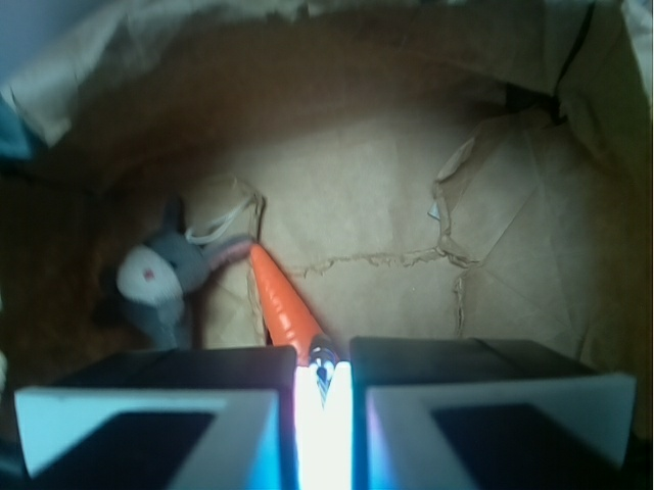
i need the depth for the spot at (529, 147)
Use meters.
0.163 m.
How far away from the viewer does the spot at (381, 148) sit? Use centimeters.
17.9 cm.
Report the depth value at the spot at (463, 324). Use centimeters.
17.0 cm.
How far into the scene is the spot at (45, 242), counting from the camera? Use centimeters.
14.8 cm.
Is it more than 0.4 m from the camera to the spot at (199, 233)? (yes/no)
No.
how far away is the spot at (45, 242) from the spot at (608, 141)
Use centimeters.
24.0 cm.
